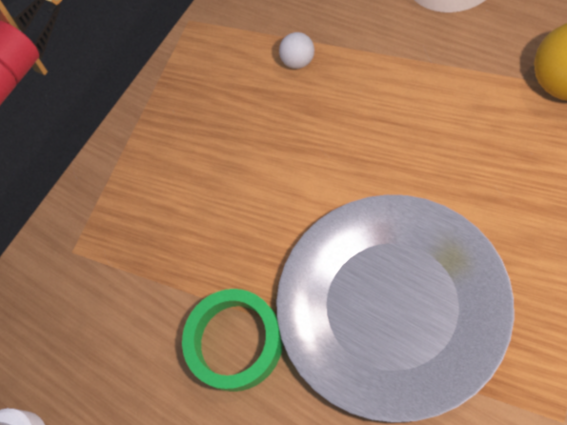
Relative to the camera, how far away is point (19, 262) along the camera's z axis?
0.73m

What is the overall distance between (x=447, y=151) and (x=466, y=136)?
27 millimetres

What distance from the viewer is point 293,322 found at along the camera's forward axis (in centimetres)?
62.0

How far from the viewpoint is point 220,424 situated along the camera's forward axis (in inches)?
24.03

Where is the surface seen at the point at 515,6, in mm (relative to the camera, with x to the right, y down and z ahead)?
(276, -246, 736)

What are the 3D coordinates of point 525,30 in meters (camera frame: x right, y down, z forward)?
(0.282, -0.213, 0.721)

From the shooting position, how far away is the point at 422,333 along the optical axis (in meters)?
0.60

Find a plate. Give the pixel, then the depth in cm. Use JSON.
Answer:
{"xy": [395, 308], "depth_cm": 61.8}

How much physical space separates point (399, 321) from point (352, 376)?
73 millimetres

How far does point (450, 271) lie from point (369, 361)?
0.402ft

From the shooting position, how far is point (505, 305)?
1.915 ft

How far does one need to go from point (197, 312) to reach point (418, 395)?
0.23 m

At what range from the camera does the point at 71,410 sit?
0.65 metres

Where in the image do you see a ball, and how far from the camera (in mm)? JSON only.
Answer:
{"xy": [296, 50], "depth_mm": 727}

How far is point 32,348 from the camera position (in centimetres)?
68.4

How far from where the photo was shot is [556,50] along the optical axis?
62.4 cm
